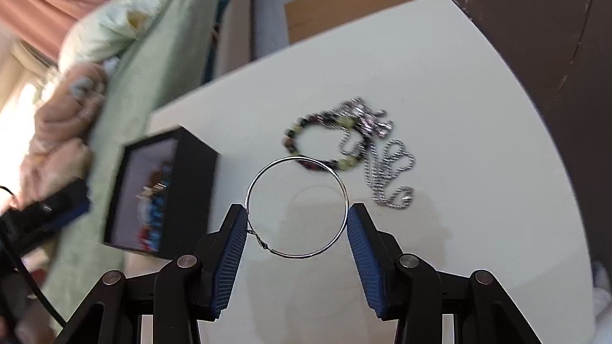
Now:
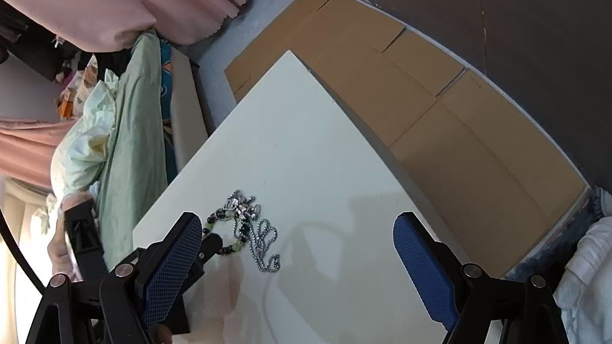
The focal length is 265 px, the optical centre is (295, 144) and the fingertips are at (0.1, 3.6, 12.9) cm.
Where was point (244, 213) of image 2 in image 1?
[372, 126]
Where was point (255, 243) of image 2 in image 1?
[375, 166]
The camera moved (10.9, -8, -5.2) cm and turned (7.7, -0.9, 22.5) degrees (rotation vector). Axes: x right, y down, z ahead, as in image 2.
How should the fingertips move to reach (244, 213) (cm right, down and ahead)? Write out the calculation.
Match in image 1: (372, 126)
Lens distortion: small
Without the rotation = (372, 126) rotated by (-7.7, 0.9, -22.5) degrees = (370, 132)
Shift in x = 370 - 244 = 126 px
Pixels from centre = 370 - 295 = 75 px
Depth = (focal length * move right - pixels from centre * move ahead) / shift = (265 * 10.9 - 75 * (-5.2)) / 126 = (2888.5 - (-390)) / 126 = 3278.5 / 126 = 26.0 cm
Right of the camera ≈ -5.1 cm
Down from the camera ≈ 7.1 cm
Offset = (right, down, depth) - fingertips = (-5.1, 7.1, 26.0) - (0.1, 3.6, 12.9) = (-5.2, 3.5, 13.1) cm
Between the fingers? no
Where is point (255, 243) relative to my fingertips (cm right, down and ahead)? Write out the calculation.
Match in image 1: (375, 166)
Lens distortion: small
Without the rotation = (375, 166) rotated by (-7.7, 0.9, -22.5) degrees = (390, 168)
Shift in x = 390 - 255 = 135 px
Pixels from centre = 390 - 295 = 95 px
Depth = (focal length * move right - pixels from centre * move ahead) / shift = (265 * 10.9 - 95 * (-5.2)) / 135 = (2888.5 - (-494)) / 135 = 3382.5 / 135 = 25.1 cm
Right of the camera ≈ -4.0 cm
Down from the camera ≈ 9.9 cm
Offset = (right, down, depth) - fingertips = (-4.0, 9.9, 25.1) - (0.1, 3.6, 12.9) = (-4.1, 6.3, 12.2) cm
Between the fingers? no
